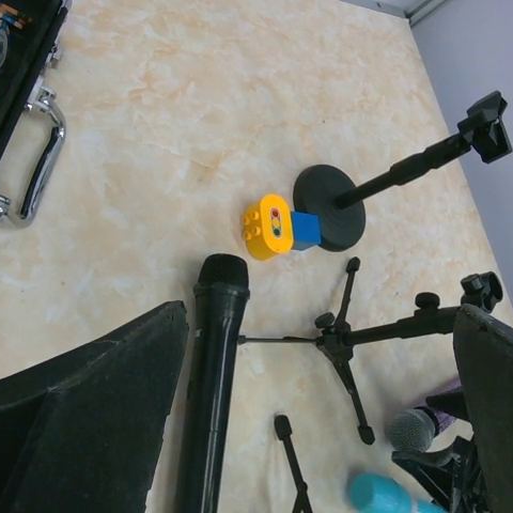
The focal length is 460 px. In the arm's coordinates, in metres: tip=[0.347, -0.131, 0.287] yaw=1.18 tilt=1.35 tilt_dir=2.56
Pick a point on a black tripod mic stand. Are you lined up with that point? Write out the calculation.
Black tripod mic stand: at (432, 320)
Where the gripper would land if lowered vertically: (83, 393)
Gap right in the image ≈ 0.228 m
Gap up in the image ≈ 0.065 m
Image right, in the arm's axes = (cos(yaw), sin(yaw)) = (cos(1.18), sin(1.18)) = (0.381, 0.925)
Image up, in the arm's axes = (-sin(yaw), cos(yaw)) = (-0.925, 0.381)
Move = gap right · image right + gap up · image up = 0.228 · (0.381, 0.925) + 0.065 · (-0.925, 0.381) = (0.027, 0.236) m
New position = tip + move = (0.347, -0.131) + (0.027, 0.236) = (0.374, 0.105) m
Distance to move = √(0.027² + 0.236²) = 0.238 m
Lined up (within 0.02 m)? 0.238 ≥ 0.02, so no
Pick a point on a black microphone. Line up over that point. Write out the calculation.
Black microphone: at (221, 289)
Where the gripper would land if lowered vertically: (83, 393)
Gap right in the image ≈ 0.084 m
Gap up in the image ≈ 0.089 m
Image right, in the arm's axes = (cos(yaw), sin(yaw)) = (cos(1.18), sin(1.18)) = (0.381, 0.925)
Image up, in the arm's axes = (-sin(yaw), cos(yaw)) = (-0.925, 0.381)
Move = gap right · image right + gap up · image up = 0.084 · (0.381, 0.925) + 0.089 · (-0.925, 0.381) = (-0.050, 0.112) m
New position = tip + move = (0.347, -0.131) + (-0.050, 0.112) = (0.297, -0.019) m
Distance to move = √((-0.050)² + 0.112²) = 0.123 m
Already lined up (within 0.02 m)? 0.123 ≥ 0.02, so no
